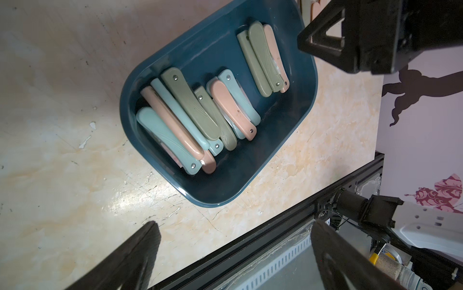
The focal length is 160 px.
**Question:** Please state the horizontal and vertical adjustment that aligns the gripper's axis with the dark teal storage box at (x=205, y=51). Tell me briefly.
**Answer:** Move the gripper 3.6 cm left and 9.0 cm up.

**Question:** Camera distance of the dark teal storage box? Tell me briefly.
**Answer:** Looks like 21.3 cm.

